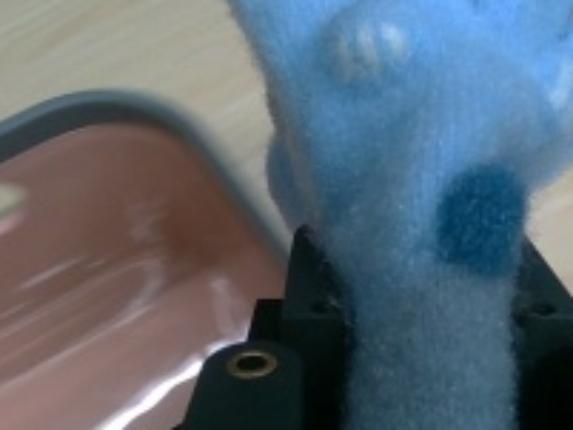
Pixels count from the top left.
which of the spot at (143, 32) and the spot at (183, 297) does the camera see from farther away the spot at (143, 32)
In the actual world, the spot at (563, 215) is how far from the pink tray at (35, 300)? 21.5 cm
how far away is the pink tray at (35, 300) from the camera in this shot 23.8 cm
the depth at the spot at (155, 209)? 22.5 cm
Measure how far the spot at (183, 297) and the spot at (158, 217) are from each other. 3.9 cm
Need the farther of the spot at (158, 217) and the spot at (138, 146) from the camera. the spot at (158, 217)
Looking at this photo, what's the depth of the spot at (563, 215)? 25.9 cm
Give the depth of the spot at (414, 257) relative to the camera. 8.1 cm
